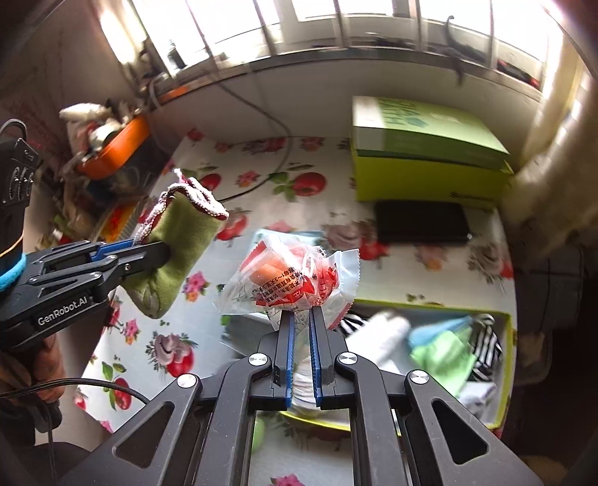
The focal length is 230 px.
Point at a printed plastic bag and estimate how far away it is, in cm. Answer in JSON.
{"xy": [289, 274], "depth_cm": 10.4}
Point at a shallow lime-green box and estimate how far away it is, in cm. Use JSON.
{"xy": [381, 178], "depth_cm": 32.2}
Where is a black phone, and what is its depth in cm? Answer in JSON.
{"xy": [403, 221], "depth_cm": 32.9}
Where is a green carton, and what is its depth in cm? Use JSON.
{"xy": [389, 127], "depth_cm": 24.9}
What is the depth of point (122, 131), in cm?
40.8
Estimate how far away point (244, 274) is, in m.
0.11
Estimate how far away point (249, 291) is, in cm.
11.0
